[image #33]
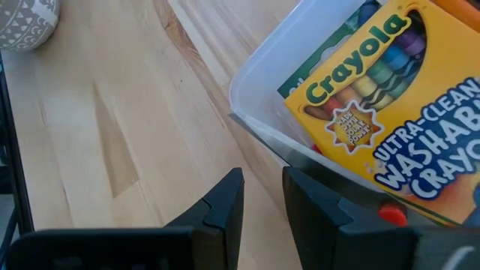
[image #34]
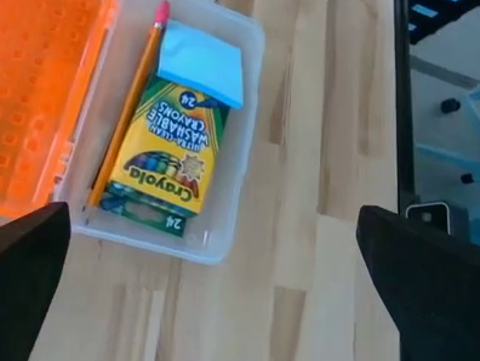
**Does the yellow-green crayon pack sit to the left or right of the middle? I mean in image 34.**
left

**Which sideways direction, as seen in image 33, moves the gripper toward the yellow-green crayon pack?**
right

